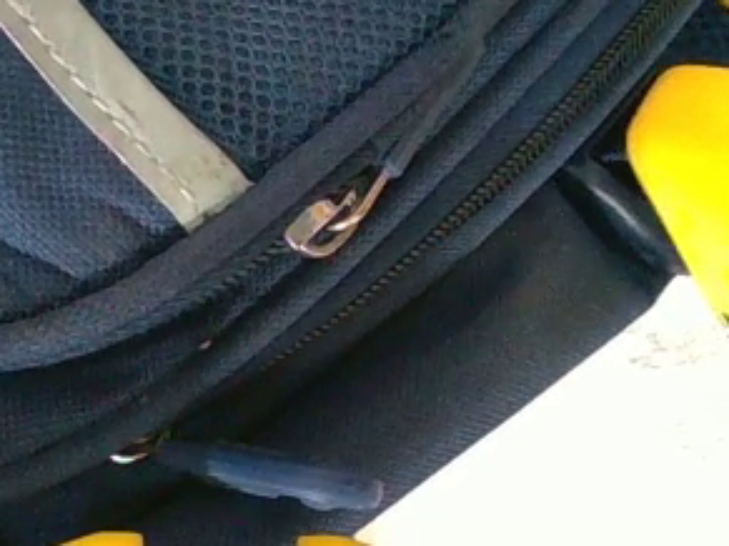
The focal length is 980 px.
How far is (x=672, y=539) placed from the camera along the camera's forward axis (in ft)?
0.925

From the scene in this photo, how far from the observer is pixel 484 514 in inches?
9.91

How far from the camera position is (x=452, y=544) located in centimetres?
24.6

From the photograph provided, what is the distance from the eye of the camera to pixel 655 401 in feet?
0.920

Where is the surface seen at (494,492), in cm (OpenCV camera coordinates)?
(3.2, 5.5, 25.3)

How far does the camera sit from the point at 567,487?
0.265m

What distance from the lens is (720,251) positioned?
0.145m

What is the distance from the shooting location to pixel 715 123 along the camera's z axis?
147 mm

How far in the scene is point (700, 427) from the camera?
0.288 meters

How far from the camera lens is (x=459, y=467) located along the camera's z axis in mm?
248
